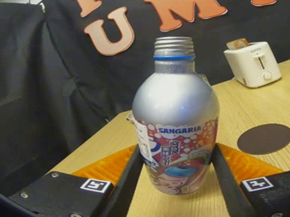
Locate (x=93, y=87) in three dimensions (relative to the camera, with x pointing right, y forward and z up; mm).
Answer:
(-280, 962, 135)

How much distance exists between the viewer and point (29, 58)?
784mm

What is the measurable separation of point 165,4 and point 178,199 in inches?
33.90

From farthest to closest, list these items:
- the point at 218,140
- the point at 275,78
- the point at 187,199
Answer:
the point at 275,78
the point at 218,140
the point at 187,199

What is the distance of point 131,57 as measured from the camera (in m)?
0.823

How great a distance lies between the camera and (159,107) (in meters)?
0.105

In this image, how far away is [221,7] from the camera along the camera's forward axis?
59.0 cm

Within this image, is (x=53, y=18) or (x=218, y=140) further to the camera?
(x=53, y=18)

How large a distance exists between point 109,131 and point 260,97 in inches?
18.91

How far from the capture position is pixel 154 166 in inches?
5.19

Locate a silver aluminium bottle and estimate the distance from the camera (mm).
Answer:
(176,111), 102 mm

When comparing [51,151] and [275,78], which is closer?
[275,78]

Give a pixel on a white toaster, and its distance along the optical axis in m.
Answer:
(253, 64), 0.394 m

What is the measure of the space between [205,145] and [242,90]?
41.1 centimetres

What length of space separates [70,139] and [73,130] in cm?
6.2

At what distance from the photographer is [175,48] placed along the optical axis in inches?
3.97

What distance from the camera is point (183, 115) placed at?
0.334ft

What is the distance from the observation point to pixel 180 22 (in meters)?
0.673

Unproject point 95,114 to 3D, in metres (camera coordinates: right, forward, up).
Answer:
(-0.269, 0.980, -0.045)

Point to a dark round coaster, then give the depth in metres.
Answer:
(265, 138), 0.211 metres
